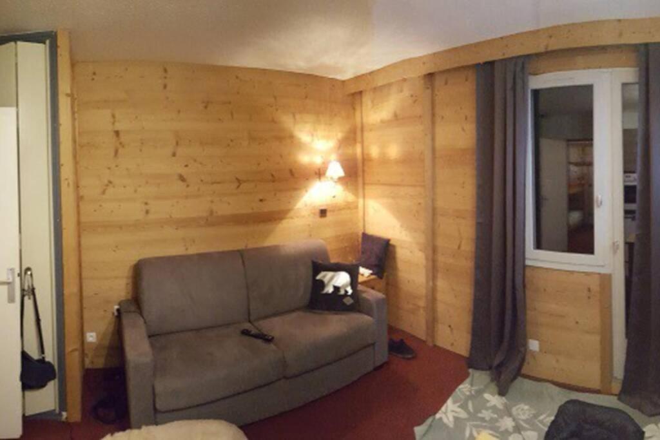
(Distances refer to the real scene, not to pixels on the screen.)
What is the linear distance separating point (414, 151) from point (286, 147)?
1.18 meters

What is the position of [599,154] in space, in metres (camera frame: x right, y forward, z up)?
(1.83, 2.97, 0.45)

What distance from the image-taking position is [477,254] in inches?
133

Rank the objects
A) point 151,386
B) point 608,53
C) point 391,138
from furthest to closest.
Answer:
point 391,138 → point 608,53 → point 151,386

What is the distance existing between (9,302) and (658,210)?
3977 mm

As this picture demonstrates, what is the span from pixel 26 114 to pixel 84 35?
2.05ft

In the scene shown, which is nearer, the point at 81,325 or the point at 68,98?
the point at 68,98

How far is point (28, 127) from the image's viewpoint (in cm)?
272

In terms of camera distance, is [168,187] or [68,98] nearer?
[68,98]

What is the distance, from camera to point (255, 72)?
389cm

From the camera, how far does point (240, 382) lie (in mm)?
2627

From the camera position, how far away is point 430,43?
329cm

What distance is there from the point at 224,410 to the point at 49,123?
2.09 m

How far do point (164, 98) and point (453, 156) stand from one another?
2415 millimetres

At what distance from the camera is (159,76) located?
139 inches

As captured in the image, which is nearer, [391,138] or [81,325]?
[81,325]

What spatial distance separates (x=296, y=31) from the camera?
2.94 meters

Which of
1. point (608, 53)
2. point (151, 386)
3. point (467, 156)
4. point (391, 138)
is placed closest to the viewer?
point (151, 386)

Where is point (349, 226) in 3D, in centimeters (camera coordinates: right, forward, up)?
(21, 462, -7)

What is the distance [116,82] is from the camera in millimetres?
3428

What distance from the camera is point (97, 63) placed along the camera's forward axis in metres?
3.40

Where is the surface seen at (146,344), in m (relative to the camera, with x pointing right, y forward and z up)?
(-1.09, 2.59, -0.74)

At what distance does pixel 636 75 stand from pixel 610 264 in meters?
1.26
